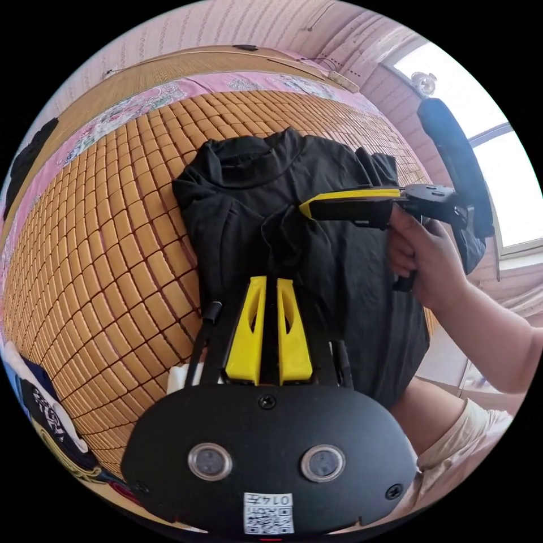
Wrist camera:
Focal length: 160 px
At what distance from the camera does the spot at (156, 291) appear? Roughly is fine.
The distance between the camera and the spot at (156, 291) comes out to 17 cm.
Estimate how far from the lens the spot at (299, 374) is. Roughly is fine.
From the viewpoint of this photo, the spot at (299, 374) is 6 cm away.
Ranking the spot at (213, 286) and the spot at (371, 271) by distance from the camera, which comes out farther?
Of the spot at (213, 286) and the spot at (371, 271), the camera is farther from the spot at (371, 271).
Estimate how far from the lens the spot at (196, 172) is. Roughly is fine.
From where the picture was taken, the spot at (196, 172) is about 19 cm away.
